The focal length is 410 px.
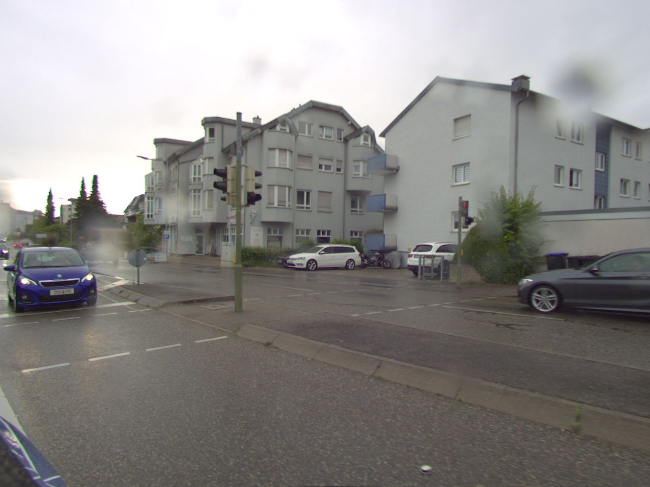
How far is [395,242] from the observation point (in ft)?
89.8

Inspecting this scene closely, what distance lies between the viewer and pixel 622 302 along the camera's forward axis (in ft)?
24.6

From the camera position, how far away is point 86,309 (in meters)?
9.82

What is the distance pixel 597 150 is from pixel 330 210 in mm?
19782

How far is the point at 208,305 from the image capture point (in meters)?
9.95

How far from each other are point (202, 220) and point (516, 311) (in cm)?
2855

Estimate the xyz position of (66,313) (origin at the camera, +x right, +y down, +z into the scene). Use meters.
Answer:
(-5.88, 1.55, 9.48)

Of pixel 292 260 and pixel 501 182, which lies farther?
pixel 292 260

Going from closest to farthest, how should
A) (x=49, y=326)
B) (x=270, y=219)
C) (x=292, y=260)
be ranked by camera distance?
1. (x=49, y=326)
2. (x=292, y=260)
3. (x=270, y=219)

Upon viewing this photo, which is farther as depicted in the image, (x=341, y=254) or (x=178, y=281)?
(x=341, y=254)

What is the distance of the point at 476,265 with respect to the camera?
48.9 feet

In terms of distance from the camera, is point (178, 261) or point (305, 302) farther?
point (178, 261)

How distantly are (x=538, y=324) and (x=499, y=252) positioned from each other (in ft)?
10.8

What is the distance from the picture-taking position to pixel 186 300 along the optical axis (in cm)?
1002

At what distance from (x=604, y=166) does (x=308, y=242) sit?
19747mm

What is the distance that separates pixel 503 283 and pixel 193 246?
31603mm

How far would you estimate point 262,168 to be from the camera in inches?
1250

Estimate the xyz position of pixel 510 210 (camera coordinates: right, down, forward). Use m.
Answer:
(7.26, -1.25, 15.60)

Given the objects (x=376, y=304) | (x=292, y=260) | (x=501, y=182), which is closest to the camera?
(x=376, y=304)

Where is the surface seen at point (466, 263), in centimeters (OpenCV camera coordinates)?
(536, 75, 1519)

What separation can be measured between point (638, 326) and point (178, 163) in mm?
38659

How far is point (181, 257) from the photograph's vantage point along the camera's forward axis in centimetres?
3925

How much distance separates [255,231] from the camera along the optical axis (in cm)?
3190
